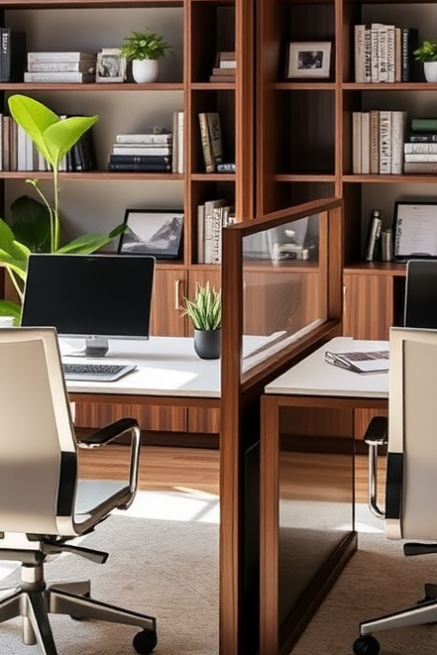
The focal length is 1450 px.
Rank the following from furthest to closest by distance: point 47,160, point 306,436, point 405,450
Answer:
point 47,160 → point 306,436 → point 405,450

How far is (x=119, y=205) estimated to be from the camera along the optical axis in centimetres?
649

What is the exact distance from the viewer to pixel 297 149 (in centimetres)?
631

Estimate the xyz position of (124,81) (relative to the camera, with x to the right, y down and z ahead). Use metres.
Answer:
(-0.40, -1.05, 6.13)

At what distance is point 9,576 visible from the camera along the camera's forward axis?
14.7ft

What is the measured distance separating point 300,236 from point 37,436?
4.16 feet

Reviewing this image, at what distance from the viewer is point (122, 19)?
6.36 metres

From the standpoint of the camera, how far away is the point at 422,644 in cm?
395

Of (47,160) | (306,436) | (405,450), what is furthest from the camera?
(47,160)

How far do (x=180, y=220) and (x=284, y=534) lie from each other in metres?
2.62

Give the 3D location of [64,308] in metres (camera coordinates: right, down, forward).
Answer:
(-0.45, -0.06, 4.32)

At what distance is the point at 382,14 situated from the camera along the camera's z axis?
242 inches

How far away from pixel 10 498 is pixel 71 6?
325 cm

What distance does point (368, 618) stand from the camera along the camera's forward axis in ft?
13.6

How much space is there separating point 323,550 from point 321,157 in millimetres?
2350

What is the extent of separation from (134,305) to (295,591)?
936mm

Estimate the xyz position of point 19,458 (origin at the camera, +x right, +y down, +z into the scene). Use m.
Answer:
(-0.47, 0.31, 3.52)

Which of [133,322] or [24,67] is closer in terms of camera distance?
[133,322]

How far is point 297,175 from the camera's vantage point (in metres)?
6.02

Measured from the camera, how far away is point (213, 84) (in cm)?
588

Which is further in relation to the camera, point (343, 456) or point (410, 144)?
point (410, 144)

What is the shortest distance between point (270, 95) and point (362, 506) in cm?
178
